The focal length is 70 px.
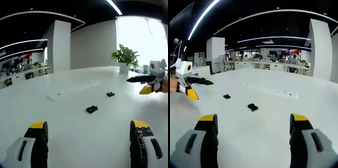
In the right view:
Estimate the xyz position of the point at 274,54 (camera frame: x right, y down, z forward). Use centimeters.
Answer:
(131.3, -194.7, 441.4)

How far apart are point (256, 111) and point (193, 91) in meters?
0.21

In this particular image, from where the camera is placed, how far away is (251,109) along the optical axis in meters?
0.20

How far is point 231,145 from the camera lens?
9.6cm

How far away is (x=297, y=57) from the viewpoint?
14.497ft

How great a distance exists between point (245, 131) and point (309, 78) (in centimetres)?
70.0

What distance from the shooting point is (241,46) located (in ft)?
15.01

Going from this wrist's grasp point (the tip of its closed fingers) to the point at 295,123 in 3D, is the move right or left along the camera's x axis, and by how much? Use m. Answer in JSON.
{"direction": "right", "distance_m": 0.042}

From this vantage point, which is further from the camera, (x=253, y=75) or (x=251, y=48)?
(x=251, y=48)

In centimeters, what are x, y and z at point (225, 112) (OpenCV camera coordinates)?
(-8.1, 8.1, 18.5)

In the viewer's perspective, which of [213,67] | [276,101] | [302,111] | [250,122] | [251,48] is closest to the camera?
[250,122]

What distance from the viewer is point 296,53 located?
14.388 ft

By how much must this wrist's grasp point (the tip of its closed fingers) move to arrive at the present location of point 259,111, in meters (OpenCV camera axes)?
(0.005, 0.023, 0.067)

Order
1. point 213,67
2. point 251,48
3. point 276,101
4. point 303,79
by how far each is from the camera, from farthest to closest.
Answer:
point 251,48 → point 213,67 → point 303,79 → point 276,101

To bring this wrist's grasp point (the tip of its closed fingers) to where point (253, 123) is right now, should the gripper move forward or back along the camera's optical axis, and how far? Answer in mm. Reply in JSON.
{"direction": "forward", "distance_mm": 26}

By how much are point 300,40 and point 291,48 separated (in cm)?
94.4

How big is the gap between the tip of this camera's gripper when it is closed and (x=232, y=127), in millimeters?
74

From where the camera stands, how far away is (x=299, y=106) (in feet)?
0.67

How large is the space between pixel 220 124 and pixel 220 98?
0.425 ft

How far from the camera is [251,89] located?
342 millimetres

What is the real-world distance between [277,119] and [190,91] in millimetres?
271

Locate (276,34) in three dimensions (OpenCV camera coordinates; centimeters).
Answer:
(137.0, -298.7, 358.1)

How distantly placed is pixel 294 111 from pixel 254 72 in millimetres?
560

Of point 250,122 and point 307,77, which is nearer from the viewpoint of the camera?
point 250,122

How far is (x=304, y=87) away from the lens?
35.1cm

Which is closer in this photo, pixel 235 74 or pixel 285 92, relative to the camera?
pixel 285 92

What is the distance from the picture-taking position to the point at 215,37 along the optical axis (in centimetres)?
359.0
